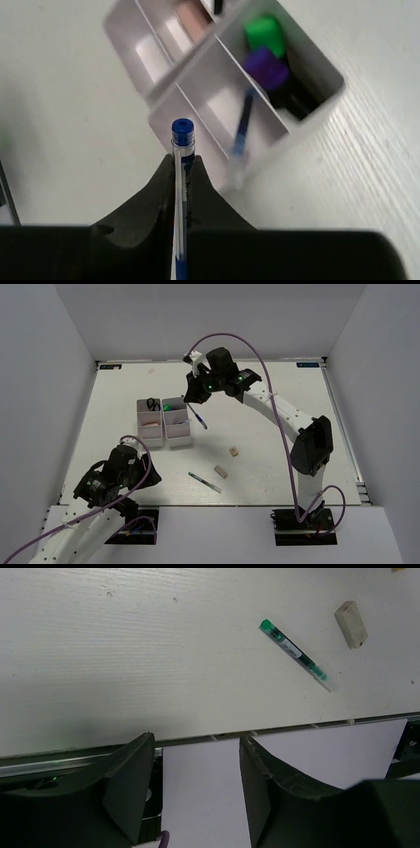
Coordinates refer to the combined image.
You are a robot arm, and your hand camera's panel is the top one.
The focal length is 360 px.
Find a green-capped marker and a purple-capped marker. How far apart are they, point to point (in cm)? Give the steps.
Green-capped marker: at (264, 35), depth ≈ 28.3 cm
Purple-capped marker: at (266, 69), depth ≈ 28.5 cm
Offset across the image ≈ 2.6 cm
Depth offset = 28.5 - 28.3 = 0.2 cm
Straight-line distance = sqrt(offset across the image^2 + depth offset^2) = sqrt(2.6^2 + 0.2^2) = 2.6 cm
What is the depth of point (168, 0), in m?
0.377
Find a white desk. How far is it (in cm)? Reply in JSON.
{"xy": [382, 173], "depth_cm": 33.2}
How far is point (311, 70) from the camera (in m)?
0.284
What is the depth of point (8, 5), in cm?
49.4
